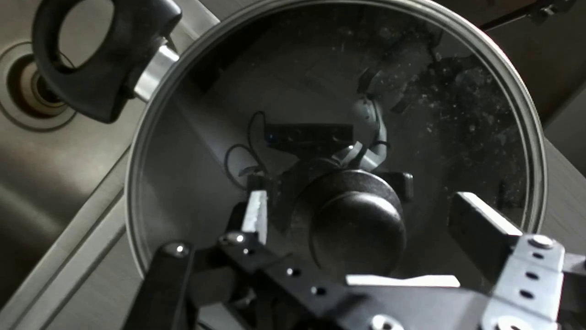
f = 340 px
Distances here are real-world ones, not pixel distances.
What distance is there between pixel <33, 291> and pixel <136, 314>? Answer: About 12 inches.
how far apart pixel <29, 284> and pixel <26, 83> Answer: About 12 inches.
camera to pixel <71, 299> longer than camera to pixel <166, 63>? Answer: Yes.
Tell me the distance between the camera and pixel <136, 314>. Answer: About 3 inches.
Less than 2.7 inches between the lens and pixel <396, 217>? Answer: No.
